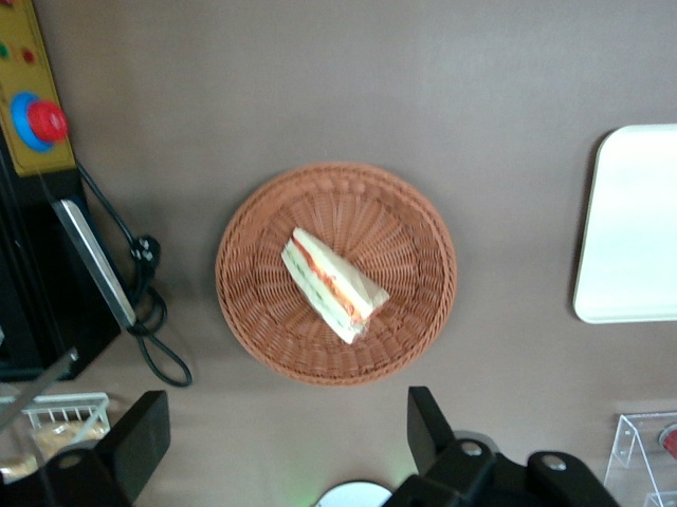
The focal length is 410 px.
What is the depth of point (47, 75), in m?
0.450
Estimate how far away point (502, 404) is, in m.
0.627
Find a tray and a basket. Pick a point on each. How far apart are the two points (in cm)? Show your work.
Tray: pixel (634, 226), depth ≈ 53.5 cm
Basket: pixel (254, 318), depth ≈ 54.2 cm
Offset in the image plane ≈ 51.4 cm
Depth offset = 54.2 - 53.5 = 0.7 cm
Straight-line distance = √(offset in the image plane² + depth offset²) = √(51.4² + 0.7²) = 51.4 cm
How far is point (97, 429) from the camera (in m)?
0.617
